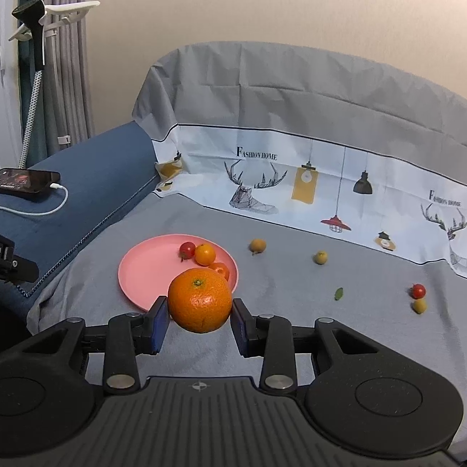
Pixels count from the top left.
<question>Suppose the cherry tomato at (188, 248) and the large orange at (199, 294) traded spots. Would the cherry tomato at (188, 248) then be nearer the camera than the large orange at (199, 294)?</question>
<answer>yes</answer>
<question>Splitting the photo down the middle, which half would be safe to throw away if the part of the pink plate at (148, 268) is needed, left or right?</question>
<answer>right</answer>
<question>Pulled directly away from the camera, would the large orange at (199, 294) lead the way ahead of the cherry tomato at (188, 248)?</question>
<answer>no</answer>
<question>Where would you grab the pink plate at (148, 268), its left or right side, to pull it out toward the nearest side edge of the image?</question>
<answer>left</answer>
